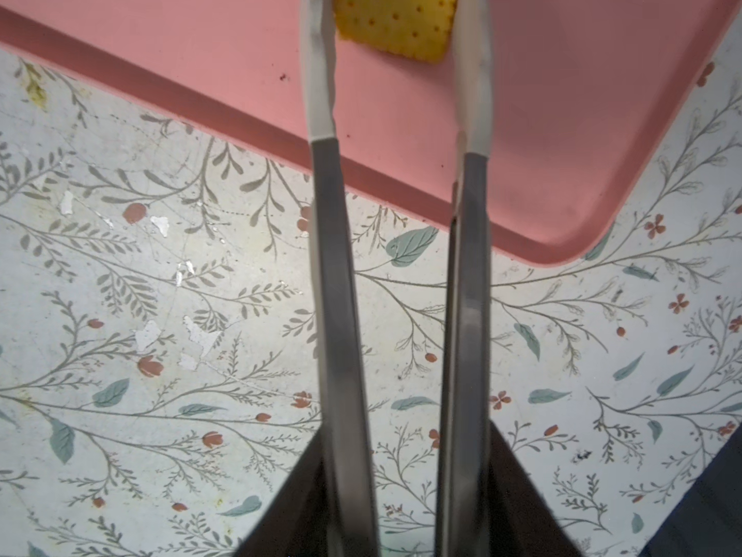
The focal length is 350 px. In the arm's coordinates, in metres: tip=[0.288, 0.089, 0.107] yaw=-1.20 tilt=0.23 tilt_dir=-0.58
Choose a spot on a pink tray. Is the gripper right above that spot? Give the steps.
Pink tray: at (167, 17)
Spot straight below the gripper: (381, 279)
Gap right in the picture ≈ -0.079 m
Gap up in the picture ≈ 0.110 m
Picture right, in the arm's axes = (cos(yaw), sin(yaw)) = (cos(-1.20), sin(-1.20)) = (0.362, -0.932)
Picture up, in the arm's axes = (-sin(yaw), cos(yaw)) = (0.932, 0.362)
Move = gap right × picture right + gap up × picture up = -0.079 × (0.362, -0.932) + 0.110 × (0.932, 0.362) = (0.074, 0.113) m
Target = tip + move = (0.288, 0.089) + (0.074, 0.113) = (0.362, 0.202) m
Length of the move = √(0.074² + 0.113²) = 0.135 m
Lined up (within 0.02 m)? 0.135 ≥ 0.02, so no
